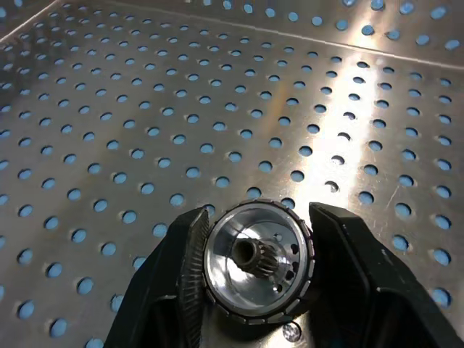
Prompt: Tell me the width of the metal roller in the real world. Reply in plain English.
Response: Measured across, the metal roller comes to 3.5 cm.

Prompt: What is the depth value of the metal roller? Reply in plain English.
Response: Seen from the camera, the metal roller lies at a depth of 8.8 cm.

